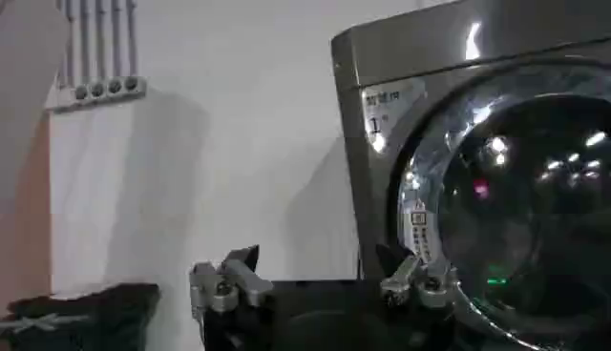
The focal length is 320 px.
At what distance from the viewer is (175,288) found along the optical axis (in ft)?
4.918

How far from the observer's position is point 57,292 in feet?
5.157

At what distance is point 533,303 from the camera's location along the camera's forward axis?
58.5 centimetres

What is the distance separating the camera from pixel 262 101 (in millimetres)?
1567

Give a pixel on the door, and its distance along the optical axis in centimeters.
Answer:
(516, 201), 61.2 centimeters

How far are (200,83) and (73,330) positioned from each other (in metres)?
1.203

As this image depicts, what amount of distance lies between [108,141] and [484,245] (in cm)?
180.5

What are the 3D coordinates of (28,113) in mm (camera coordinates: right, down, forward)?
(-1017, -240, 1144)

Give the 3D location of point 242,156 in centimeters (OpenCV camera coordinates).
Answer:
(-31.0, -11.1, 154.2)

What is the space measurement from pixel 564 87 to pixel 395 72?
297 millimetres

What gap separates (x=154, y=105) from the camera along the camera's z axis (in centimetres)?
167.0

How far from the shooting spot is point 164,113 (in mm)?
1652

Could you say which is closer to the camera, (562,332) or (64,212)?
(562,332)

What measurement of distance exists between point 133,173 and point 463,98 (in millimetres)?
1586

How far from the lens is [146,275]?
5.024 feet

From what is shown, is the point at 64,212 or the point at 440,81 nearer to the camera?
the point at 440,81

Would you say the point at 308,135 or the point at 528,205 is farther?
the point at 308,135

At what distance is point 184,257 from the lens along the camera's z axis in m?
1.516
